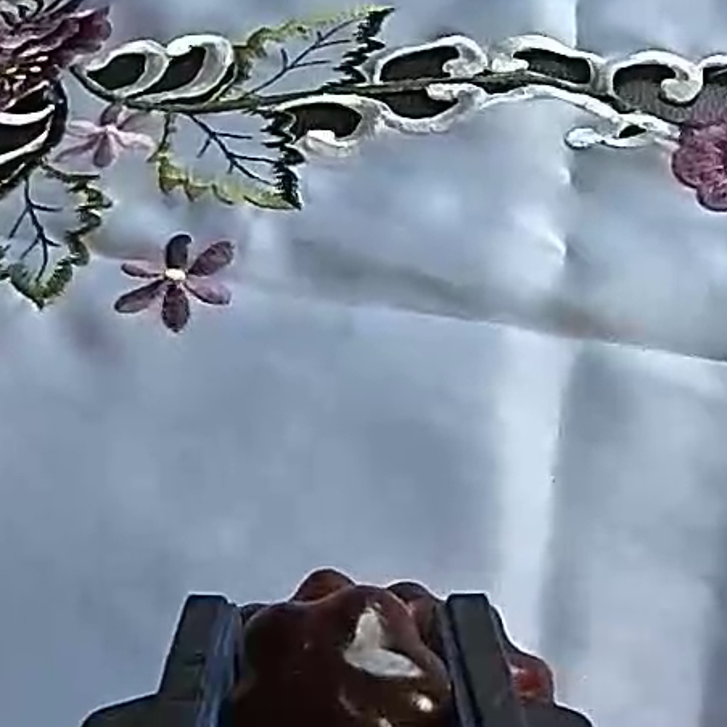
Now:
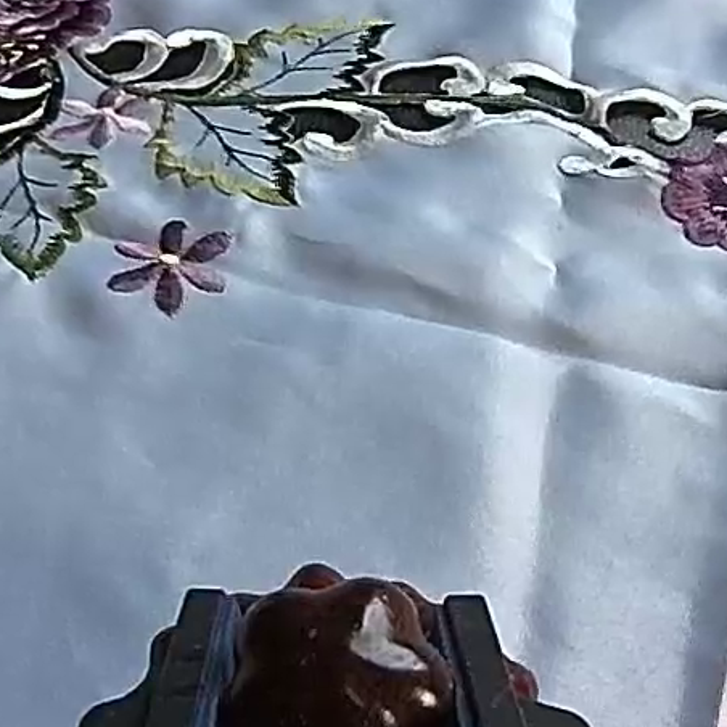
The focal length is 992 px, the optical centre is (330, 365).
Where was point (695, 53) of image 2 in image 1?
[704, 8]
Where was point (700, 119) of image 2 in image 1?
[711, 77]
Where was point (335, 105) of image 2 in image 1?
[336, 99]
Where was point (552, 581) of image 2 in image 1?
[566, 574]
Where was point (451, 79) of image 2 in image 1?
[452, 60]
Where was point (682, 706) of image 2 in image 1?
[704, 697]
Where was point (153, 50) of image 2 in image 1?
[153, 61]
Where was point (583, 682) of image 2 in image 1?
[600, 676]
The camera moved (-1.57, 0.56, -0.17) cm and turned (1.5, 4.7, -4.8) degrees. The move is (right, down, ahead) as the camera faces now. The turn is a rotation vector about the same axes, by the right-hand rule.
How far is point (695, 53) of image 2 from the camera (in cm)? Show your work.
Same point in image 1: (704, 8)
Lens distortion: too large to triangulate
Depth ≈ 28.2 cm
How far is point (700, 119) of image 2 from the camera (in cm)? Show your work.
Same point in image 1: (711, 77)
Lens distortion: too large to triangulate
Depth ≈ 26.1 cm
